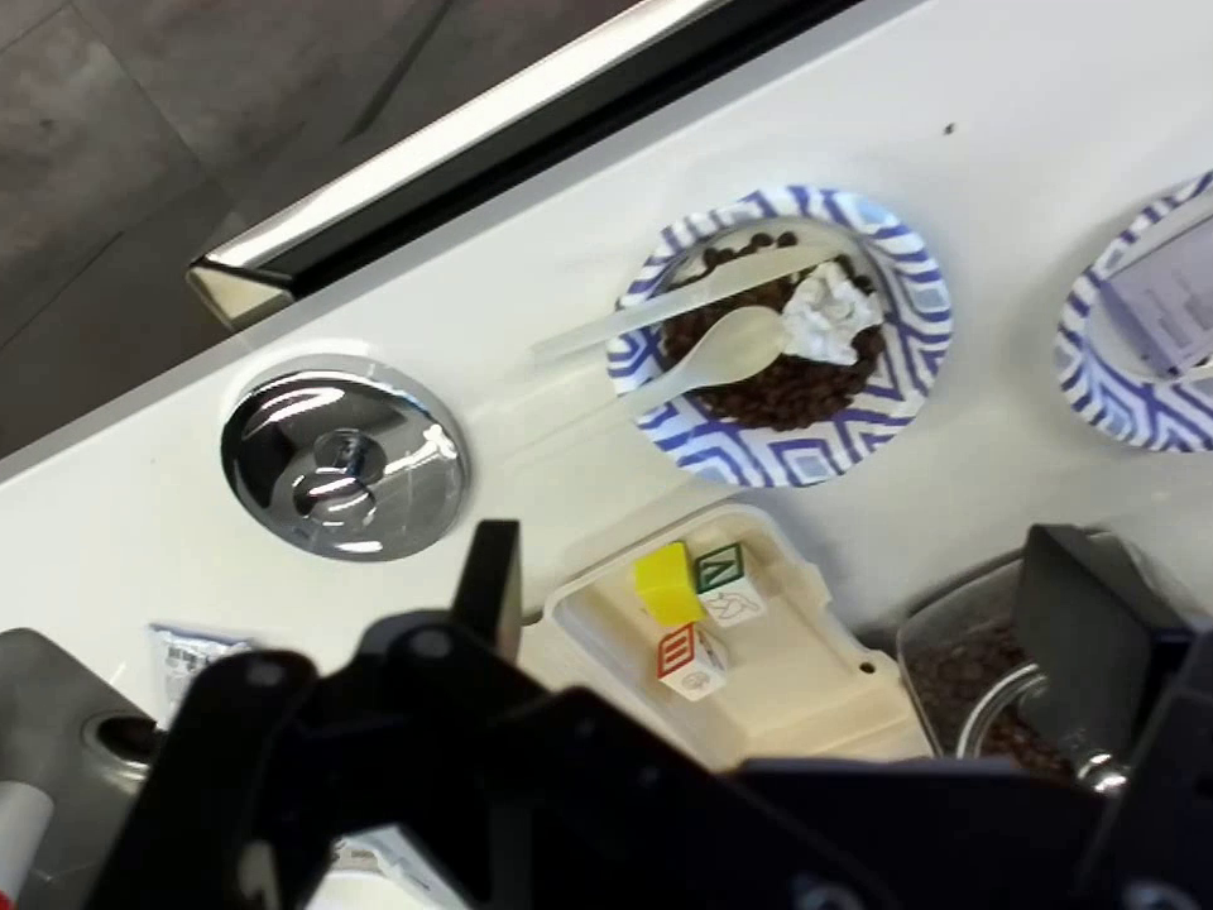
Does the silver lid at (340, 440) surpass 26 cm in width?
no
